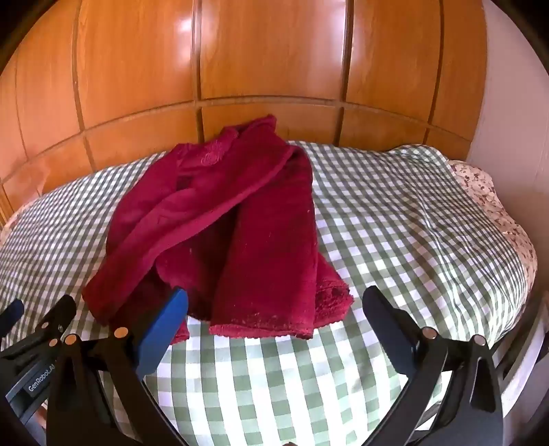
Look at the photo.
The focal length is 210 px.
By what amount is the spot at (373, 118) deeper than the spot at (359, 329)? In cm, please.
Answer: 37.1
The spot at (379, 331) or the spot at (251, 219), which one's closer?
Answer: spot at (379, 331)
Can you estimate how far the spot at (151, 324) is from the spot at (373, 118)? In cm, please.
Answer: 73.3
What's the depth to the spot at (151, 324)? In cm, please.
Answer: 7.0
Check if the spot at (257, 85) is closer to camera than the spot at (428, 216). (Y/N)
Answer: N
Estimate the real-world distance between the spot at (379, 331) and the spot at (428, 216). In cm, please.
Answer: 39.3
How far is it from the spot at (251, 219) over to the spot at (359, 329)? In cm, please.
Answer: 16.6
